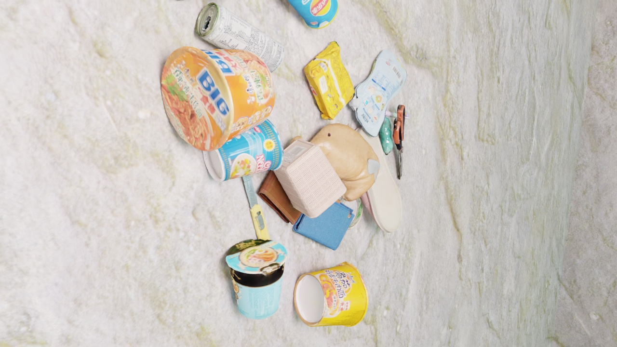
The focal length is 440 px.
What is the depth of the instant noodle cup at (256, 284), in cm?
81.6
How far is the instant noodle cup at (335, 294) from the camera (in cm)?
95.3
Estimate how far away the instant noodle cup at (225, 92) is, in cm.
66.8
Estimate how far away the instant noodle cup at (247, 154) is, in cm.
74.4
